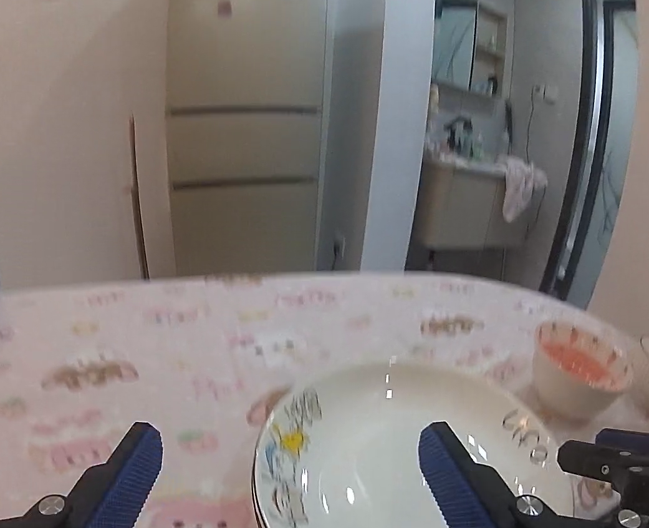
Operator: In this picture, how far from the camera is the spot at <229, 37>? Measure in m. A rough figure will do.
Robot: I'd say 1.04 m.
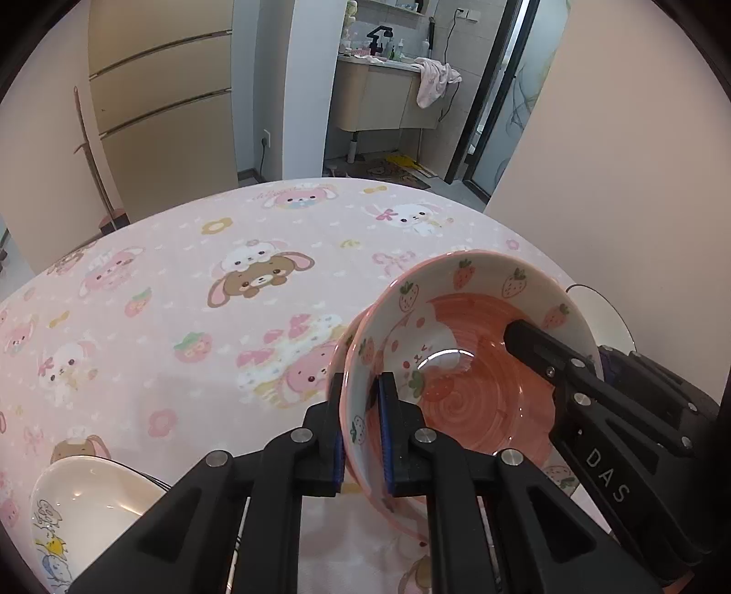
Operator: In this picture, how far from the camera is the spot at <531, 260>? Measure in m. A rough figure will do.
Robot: I'd say 0.32 m.
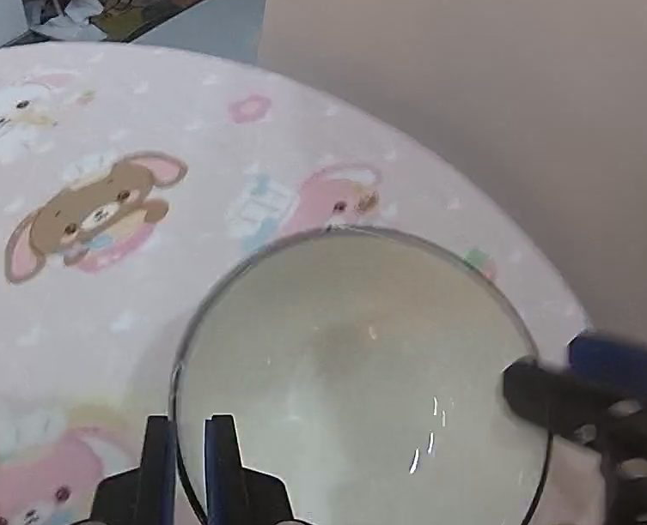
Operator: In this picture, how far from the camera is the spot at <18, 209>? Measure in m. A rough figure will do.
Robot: I'd say 0.22 m.
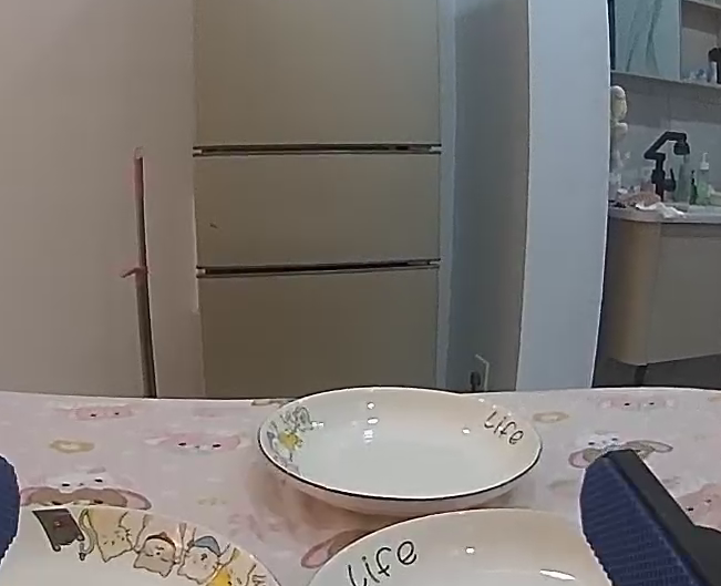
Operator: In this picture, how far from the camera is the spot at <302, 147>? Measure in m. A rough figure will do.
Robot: I'd say 1.36 m.
